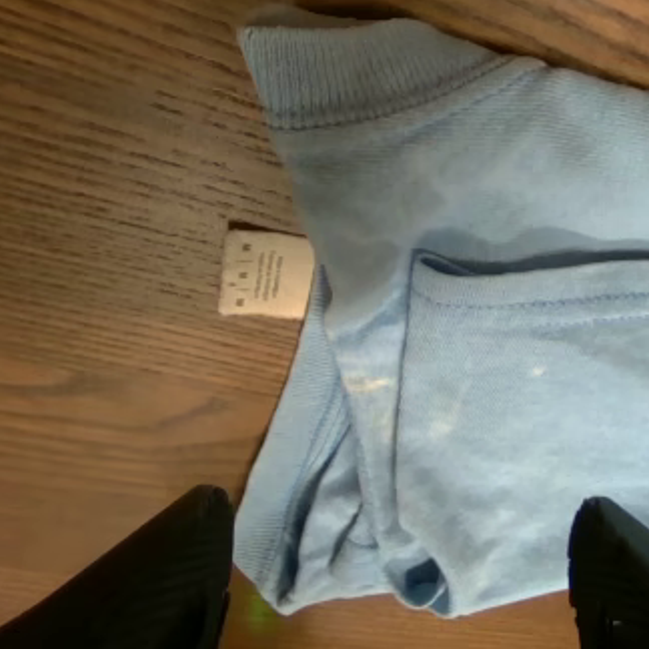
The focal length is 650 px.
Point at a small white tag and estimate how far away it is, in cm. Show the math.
Pixel: (269, 259)
Edges: (224, 271), (311, 279)
Size in the image = √((311 - 224)² + (279 - 271)²) = 87 px
Physical size ≈ 2.2 cm
Depth = focal length · physical size / size in the image = 650 · 2.2 / 87 = 16.4 cm
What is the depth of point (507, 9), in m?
0.129
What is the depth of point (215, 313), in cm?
17.6
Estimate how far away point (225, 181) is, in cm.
15.0
